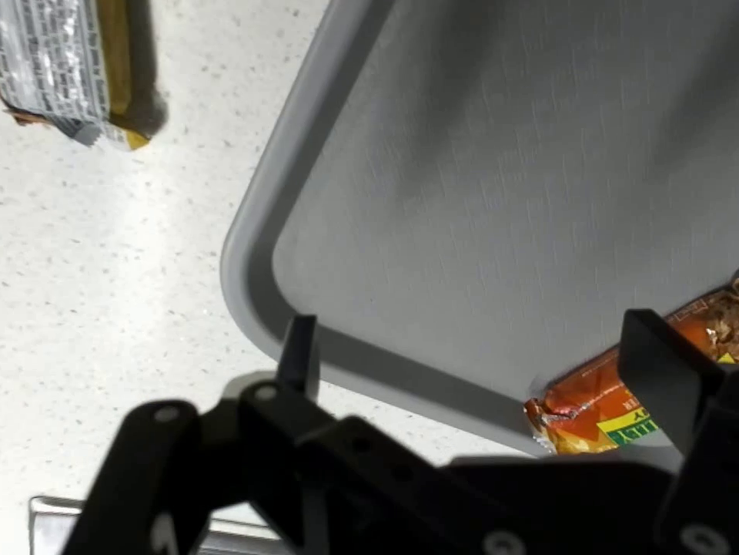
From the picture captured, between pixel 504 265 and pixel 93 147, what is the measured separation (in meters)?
0.180

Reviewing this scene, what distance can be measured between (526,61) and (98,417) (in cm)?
28.2

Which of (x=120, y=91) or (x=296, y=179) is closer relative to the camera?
(x=120, y=91)

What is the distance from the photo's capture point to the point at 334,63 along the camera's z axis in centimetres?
18.9

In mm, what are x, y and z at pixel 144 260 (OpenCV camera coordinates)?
(-102, -8, 253)

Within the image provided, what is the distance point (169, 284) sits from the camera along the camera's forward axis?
26.1 centimetres

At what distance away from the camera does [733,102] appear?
212mm

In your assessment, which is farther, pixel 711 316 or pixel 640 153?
pixel 711 316

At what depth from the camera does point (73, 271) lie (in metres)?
0.257

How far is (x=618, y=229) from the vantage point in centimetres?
24.3

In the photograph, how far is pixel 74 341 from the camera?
0.921ft

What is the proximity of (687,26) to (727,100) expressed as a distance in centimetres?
3.5

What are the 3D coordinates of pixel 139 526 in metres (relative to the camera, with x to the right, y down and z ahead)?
(-0.032, 0.035, 0.079)

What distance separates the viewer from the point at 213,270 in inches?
10.12

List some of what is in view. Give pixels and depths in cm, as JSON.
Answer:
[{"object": "silver-and-orange bar", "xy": [50, 58], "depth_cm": 17.6}, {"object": "orange-wrapped bar", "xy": [590, 409], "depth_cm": 27.4}, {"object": "grey tray", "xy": [497, 200], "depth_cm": 23.5}]

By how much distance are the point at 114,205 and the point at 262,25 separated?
0.100 m

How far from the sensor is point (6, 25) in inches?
6.74
